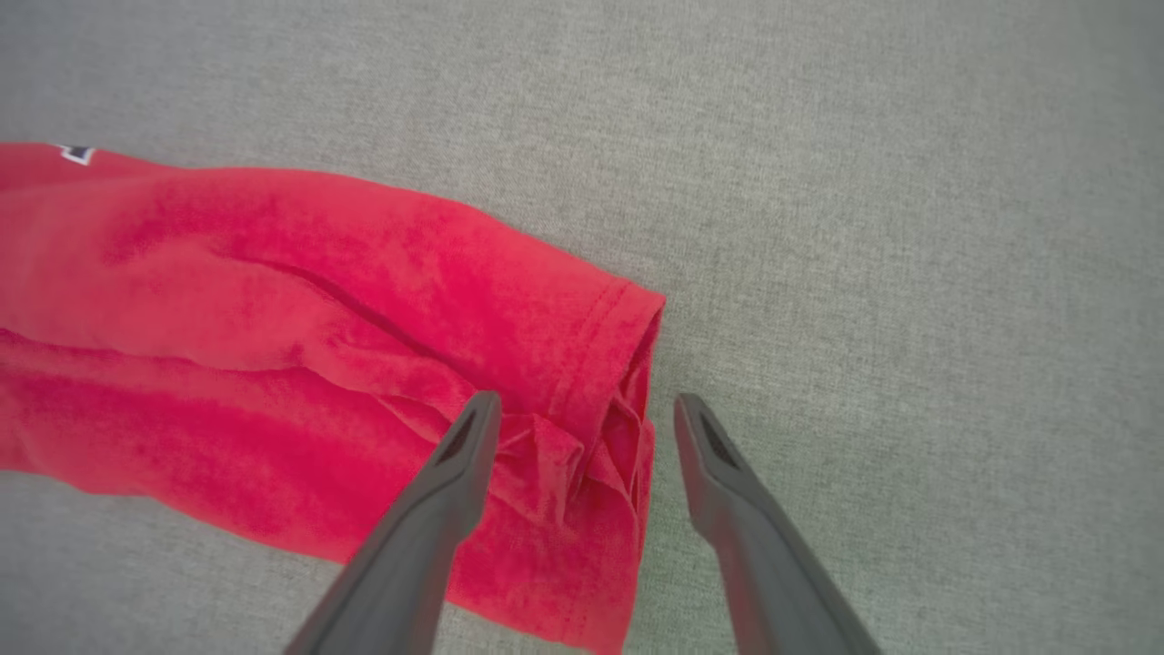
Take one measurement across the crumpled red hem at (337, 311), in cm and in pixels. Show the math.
Actual span ≈ 12.1 cm
Opposite edges: (265, 543), (377, 184)
Span in pixels = √((377 − 265)² + (543 − 184)²) = 376 px
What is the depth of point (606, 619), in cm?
13.0
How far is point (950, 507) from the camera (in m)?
0.140
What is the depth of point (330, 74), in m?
0.185
